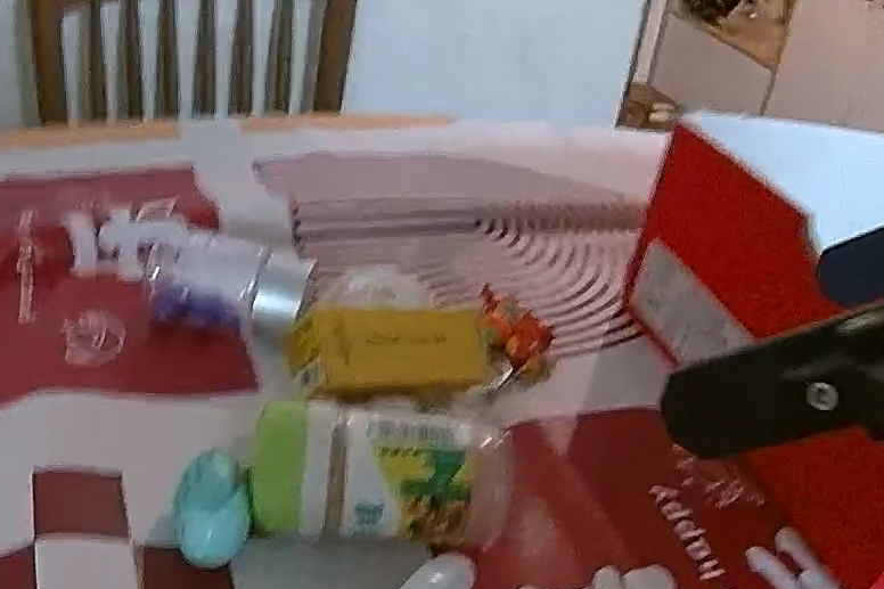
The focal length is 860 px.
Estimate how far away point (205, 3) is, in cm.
105.7
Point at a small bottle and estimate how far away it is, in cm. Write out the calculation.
Position in the image: (327, 467)
Edges: (251, 464), (510, 483)
Span in pixels = √((510 − 251)² + (483 − 464)²) = 260 px
Physical span ≈ 8.3 cm
Depth = focal length × physical span / span in pixels = 860 × 8.3 / 260 = 27.5 cm
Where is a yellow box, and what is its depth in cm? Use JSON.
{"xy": [340, 349], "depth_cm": 30.5}
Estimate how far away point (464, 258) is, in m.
0.431
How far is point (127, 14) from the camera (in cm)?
101.5
